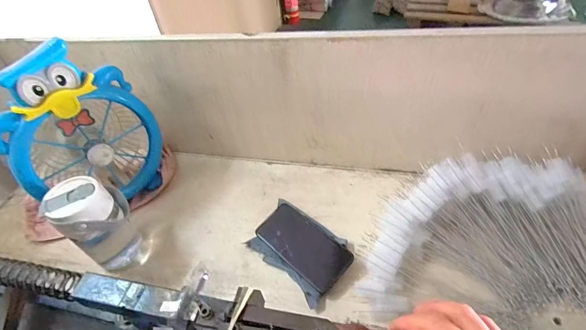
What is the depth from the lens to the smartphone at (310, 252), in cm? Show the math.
Edge pixels: (270, 214), (340, 276)
Real size parallel to the image plane ≈ 15.3 cm
Size in pixels = √((340 − 270)² + (276 − 214)²) = 94 px
Focal length ≈ 330 px
Depth = focal length × real size ÷ size in pixels = 330 × 15.3 ÷ 94 = 53.7 cm
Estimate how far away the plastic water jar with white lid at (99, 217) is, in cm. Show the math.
Edge pixels: (57, 184), (147, 258)
Real size parallel to the image plane ≈ 18.6 cm
Size in pixels = √((147 − 57)² + (258 − 184)²) = 117 px
Depth = focal length × real size ÷ size in pixels = 330 × 18.6 ÷ 117 = 52.5 cm
